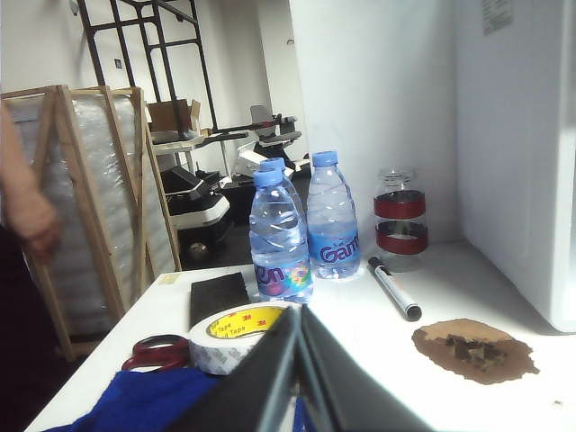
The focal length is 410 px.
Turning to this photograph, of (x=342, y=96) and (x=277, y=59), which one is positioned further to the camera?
(x=277, y=59)

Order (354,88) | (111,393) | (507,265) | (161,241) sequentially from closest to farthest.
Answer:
(111,393), (507,265), (354,88), (161,241)

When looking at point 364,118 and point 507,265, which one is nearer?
point 507,265

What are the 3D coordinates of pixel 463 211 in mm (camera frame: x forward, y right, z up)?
(578, 237, 9)

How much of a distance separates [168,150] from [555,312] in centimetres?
316.9

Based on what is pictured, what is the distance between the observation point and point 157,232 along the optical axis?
2.227 meters

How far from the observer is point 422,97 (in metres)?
0.556

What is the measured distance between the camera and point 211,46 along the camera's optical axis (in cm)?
442.7

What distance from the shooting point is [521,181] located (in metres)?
0.406

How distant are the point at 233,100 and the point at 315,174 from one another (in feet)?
15.152

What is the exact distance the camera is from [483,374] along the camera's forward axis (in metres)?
0.341

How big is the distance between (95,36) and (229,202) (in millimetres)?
1529

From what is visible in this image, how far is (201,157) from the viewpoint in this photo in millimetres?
3935

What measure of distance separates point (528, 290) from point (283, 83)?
4.701m

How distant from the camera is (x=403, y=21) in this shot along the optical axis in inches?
20.80

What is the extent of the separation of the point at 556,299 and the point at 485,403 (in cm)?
12.4

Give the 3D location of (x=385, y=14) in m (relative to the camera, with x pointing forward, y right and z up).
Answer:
(0.526, 0.115, 0.260)

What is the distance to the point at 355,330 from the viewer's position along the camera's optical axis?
42.9cm

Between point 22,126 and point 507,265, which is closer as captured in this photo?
point 507,265

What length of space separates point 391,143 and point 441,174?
0.085 m

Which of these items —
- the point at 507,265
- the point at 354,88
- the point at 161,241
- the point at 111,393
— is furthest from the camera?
the point at 161,241

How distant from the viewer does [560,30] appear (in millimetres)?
315

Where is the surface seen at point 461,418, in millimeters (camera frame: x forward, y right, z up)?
(303, 122, -148)
